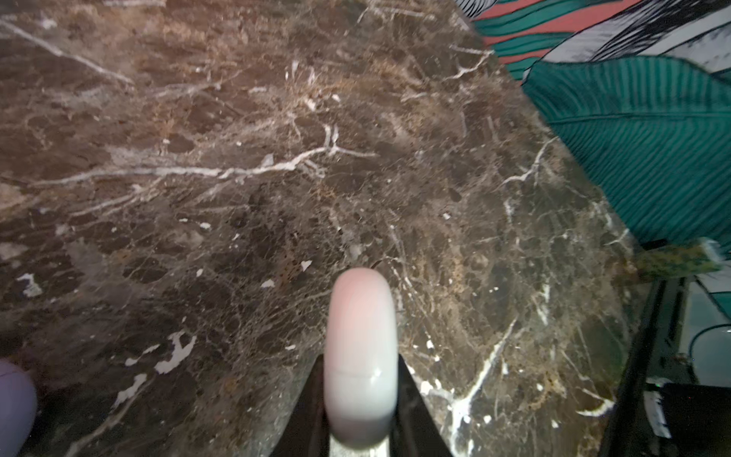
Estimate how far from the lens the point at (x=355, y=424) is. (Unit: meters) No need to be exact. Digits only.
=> 0.06
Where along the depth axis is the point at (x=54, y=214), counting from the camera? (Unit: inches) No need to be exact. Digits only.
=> 6
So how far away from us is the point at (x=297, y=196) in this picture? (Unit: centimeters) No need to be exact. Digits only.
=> 20
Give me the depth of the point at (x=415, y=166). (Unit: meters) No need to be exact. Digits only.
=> 0.27
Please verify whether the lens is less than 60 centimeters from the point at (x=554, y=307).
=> Yes
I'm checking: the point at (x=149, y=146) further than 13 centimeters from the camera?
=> Yes
